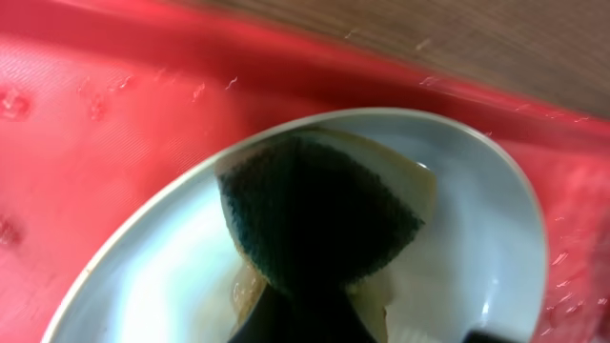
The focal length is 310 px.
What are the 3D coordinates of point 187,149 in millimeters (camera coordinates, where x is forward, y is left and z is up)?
(90, 34, 7)

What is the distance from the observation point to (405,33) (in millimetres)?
106

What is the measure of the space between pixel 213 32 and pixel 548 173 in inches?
6.38

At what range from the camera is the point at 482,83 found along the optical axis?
0.403 ft

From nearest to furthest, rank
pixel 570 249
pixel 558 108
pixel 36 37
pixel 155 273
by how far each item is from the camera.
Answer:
pixel 36 37
pixel 155 273
pixel 558 108
pixel 570 249

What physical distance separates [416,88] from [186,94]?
77mm

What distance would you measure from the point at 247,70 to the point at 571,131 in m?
0.155

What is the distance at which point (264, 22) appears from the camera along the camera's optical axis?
0.291ft

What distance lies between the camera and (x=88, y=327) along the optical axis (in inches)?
3.58

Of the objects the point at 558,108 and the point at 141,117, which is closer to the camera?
the point at 141,117

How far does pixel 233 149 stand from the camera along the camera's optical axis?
94 millimetres

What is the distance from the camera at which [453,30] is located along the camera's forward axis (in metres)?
0.112

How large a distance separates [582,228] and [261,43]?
0.659ft

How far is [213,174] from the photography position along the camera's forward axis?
0.092 m

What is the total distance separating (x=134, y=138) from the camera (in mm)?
85

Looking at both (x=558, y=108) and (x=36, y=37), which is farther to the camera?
(x=558, y=108)

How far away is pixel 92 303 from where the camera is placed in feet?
0.296

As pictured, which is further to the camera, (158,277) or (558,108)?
(558,108)

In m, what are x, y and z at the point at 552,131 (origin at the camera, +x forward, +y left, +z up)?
(0.141, -0.114, 0.019)

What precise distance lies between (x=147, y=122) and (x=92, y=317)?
6.1cm

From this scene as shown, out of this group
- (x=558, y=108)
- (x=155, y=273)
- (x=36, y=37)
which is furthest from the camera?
(x=558, y=108)

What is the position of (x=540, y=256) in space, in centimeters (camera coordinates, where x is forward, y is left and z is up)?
(15.9, -12.2, -4.4)

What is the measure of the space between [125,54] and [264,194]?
0.050m
